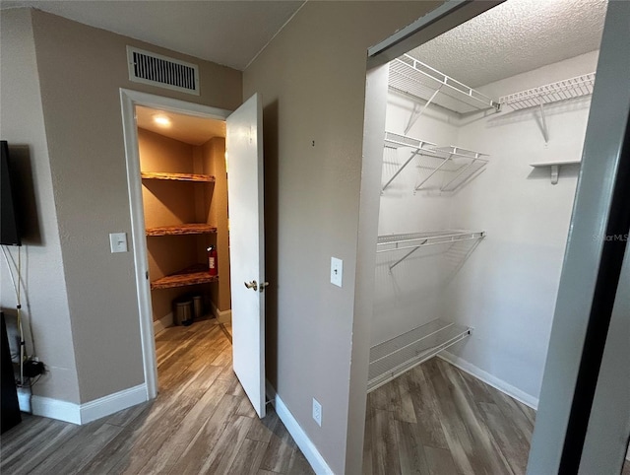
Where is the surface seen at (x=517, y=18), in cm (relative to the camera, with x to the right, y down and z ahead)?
(96, -104, 120)

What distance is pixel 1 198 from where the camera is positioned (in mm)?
1386

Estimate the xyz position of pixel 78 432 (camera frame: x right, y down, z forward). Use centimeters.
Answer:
(-150, 123, 160)

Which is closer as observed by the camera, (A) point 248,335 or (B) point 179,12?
(B) point 179,12

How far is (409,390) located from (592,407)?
2.03 m

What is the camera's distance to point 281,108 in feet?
4.85

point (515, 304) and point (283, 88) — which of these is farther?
point (515, 304)

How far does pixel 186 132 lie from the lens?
8.82ft

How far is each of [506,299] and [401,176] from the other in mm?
1277

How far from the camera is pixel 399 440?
159 cm

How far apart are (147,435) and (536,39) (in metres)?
3.26

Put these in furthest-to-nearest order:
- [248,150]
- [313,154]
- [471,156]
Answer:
[471,156] → [248,150] → [313,154]

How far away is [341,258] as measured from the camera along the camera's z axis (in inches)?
43.9

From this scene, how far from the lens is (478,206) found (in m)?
2.12

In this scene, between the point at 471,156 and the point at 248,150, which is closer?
the point at 248,150

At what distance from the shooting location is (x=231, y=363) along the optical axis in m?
2.33

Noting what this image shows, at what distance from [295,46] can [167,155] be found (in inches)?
91.3

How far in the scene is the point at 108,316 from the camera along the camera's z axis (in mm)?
1656

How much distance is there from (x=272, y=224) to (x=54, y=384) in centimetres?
175

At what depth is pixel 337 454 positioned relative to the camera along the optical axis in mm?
1219

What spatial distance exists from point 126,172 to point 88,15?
2.65 feet

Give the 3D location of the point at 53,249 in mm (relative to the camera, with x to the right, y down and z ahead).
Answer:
(-1545, 73, 1492)

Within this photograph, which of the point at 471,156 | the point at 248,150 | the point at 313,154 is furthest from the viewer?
the point at 471,156
